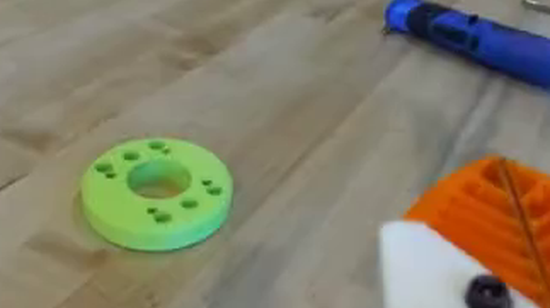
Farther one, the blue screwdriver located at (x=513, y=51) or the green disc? The blue screwdriver
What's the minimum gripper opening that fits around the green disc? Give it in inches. 3.4in
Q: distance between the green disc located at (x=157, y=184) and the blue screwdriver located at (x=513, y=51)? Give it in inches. 14.4in
